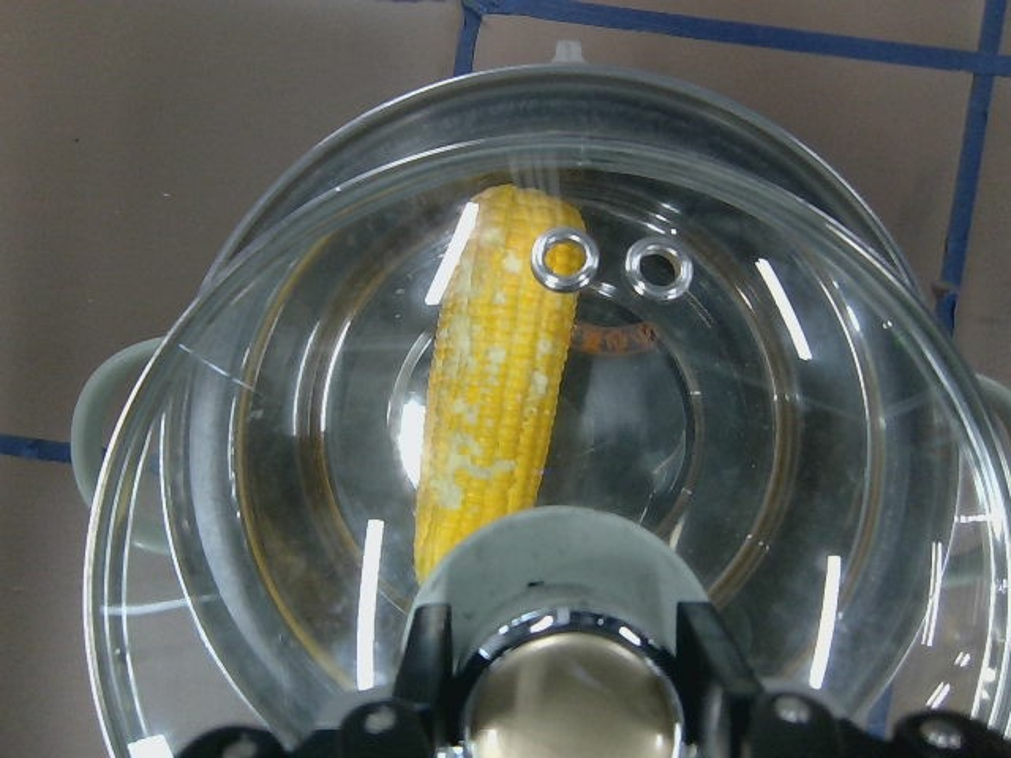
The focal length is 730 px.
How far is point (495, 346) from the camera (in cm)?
24.8
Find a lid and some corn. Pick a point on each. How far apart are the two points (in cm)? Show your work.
Lid: at (755, 395), depth ~ 27.0 cm
Corn: at (503, 330), depth ~ 24.7 cm
Offset in the image plane ~ 9.6 cm
Depth offset = 27.0 - 24.7 = 2.3 cm
Total distance = sqrt(offset in the image plane**2 + depth offset**2) = sqrt(9.6**2 + 2.3**2) = 9.9 cm
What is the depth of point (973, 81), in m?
0.34
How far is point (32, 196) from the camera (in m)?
0.35
